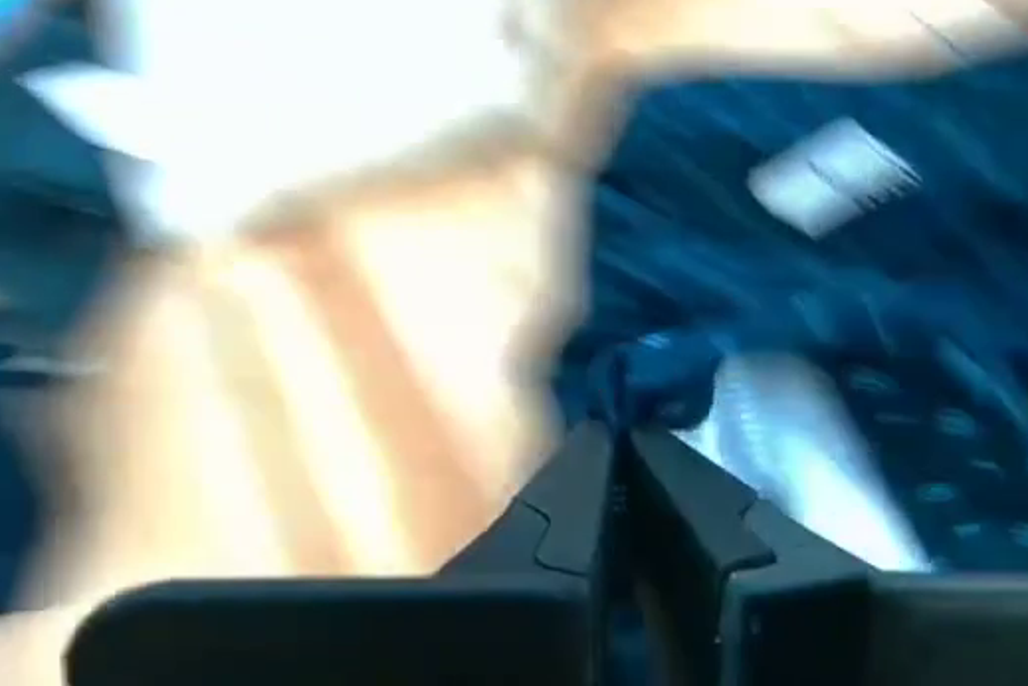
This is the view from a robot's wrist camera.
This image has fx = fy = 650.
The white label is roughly 0.037 m across.
